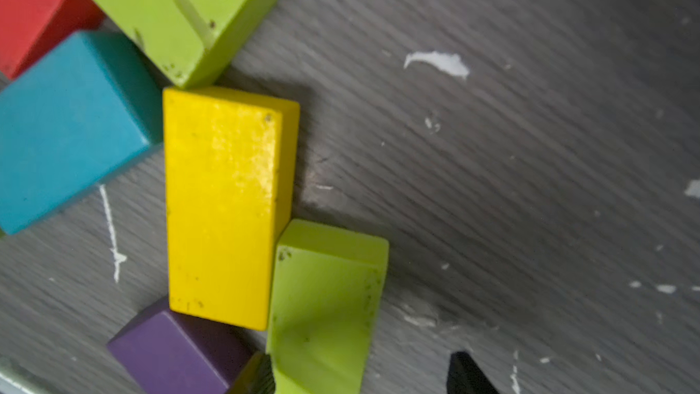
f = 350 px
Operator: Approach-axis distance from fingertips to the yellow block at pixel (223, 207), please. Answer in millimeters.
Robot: 12mm
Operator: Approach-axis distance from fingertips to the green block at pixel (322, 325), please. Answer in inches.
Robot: 0.2in
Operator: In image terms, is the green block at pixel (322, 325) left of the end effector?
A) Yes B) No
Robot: A) Yes
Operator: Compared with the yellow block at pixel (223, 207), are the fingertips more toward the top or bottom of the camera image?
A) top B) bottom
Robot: B) bottom
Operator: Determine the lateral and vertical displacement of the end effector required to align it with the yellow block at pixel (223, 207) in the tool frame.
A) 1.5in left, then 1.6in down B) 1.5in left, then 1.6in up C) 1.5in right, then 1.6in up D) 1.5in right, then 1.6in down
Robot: B) 1.5in left, then 1.6in up
